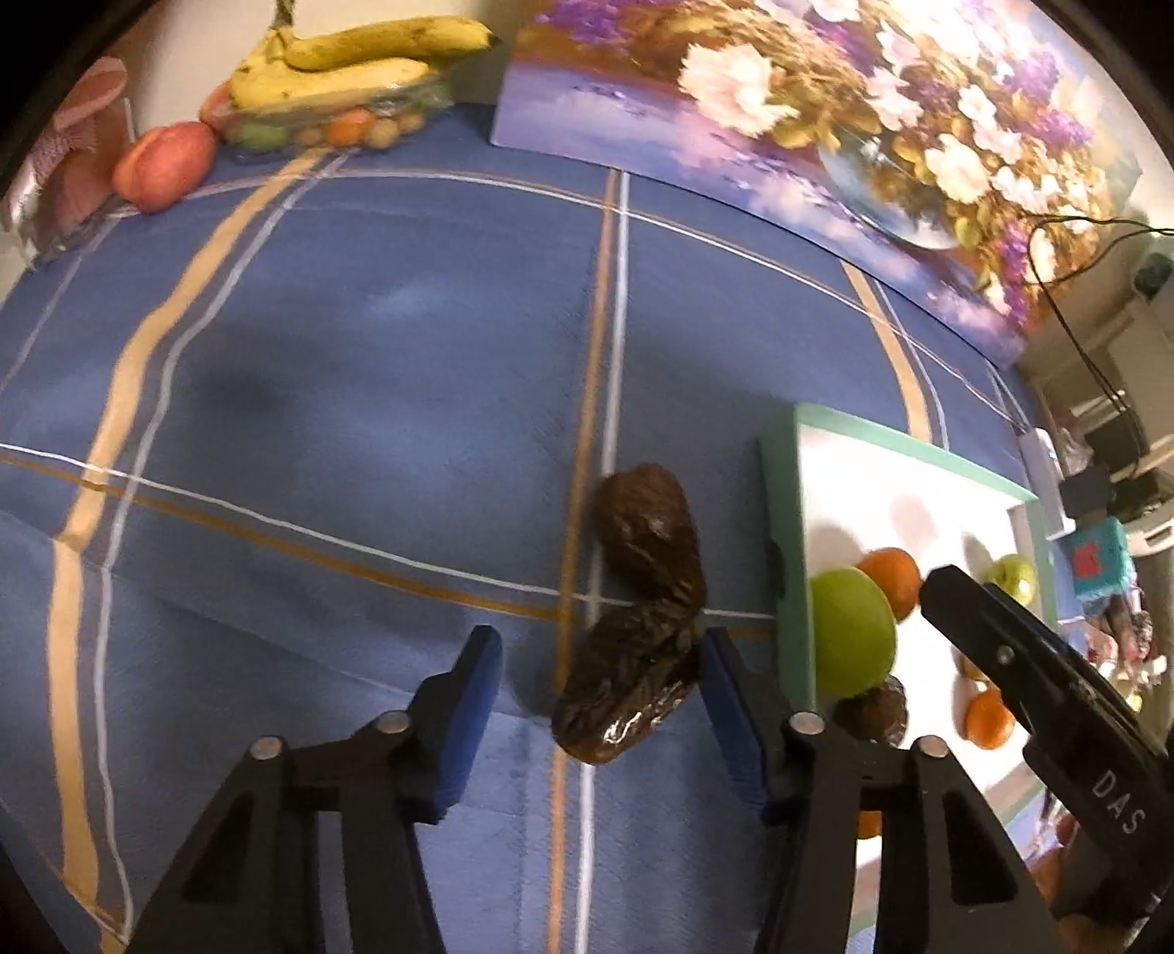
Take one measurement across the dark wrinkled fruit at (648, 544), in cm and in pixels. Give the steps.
Real size ≈ 3.0 cm
Edges: (606, 558), (694, 529)
Size in the image = √((694 - 606)² + (558 - 529)²) = 93 px
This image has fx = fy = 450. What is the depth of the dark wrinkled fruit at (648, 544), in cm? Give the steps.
Distance from the camera = focal length · real size / size in the image = 450 · 3.0 / 93 = 14.5 cm
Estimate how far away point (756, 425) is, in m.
0.197
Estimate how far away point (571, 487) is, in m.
0.164
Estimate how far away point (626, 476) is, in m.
0.144
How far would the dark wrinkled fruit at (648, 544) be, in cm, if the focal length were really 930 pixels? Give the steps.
Distance from the camera = focal length · real size / size in the image = 930 · 3.0 / 93 = 30.0 cm
